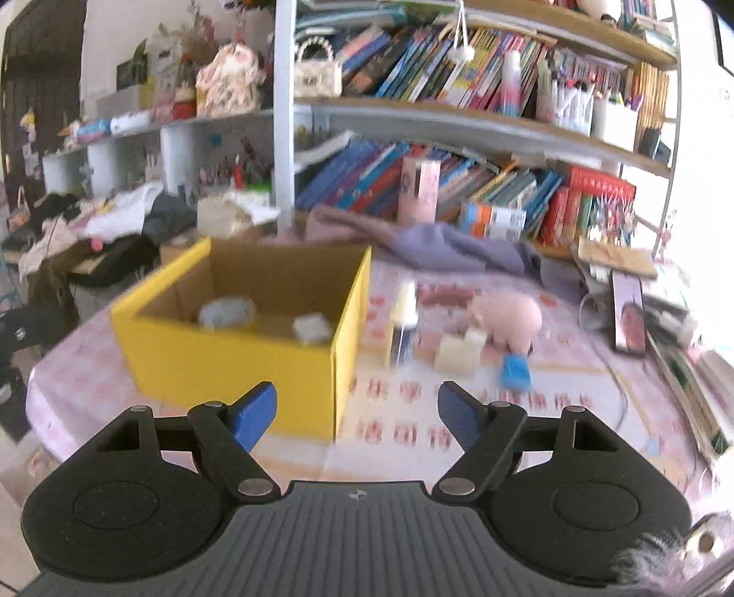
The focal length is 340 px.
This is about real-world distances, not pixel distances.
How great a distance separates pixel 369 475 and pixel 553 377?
11.14 inches

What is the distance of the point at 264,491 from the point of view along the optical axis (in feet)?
0.180

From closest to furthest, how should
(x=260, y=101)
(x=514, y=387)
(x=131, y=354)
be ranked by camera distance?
(x=131, y=354) → (x=514, y=387) → (x=260, y=101)

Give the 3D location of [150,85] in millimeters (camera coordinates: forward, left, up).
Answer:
(891, 755, 809)

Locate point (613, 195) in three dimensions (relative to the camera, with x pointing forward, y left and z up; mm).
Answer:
(654, -651, 278)

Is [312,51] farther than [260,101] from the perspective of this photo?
No

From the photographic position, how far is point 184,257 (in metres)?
0.398

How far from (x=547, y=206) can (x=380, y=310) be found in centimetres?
52.6

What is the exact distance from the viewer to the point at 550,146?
2.469ft

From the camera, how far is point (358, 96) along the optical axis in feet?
2.211

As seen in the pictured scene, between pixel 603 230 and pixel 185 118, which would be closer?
pixel 603 230

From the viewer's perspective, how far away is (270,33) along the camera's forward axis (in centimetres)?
71.0

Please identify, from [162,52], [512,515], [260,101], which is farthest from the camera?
[162,52]

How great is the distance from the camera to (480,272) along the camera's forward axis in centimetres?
66.1

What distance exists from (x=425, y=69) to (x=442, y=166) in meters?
0.234

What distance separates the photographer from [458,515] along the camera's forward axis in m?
0.048

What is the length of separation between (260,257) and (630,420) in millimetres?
548

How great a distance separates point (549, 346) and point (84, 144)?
4.689ft

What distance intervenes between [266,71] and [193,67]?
341mm

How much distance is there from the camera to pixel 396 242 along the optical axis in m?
0.641

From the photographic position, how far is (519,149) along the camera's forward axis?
0.772m

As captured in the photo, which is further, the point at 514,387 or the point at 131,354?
the point at 514,387

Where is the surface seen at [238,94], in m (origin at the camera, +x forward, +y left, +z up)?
(0.638, 0.269, 0.481)
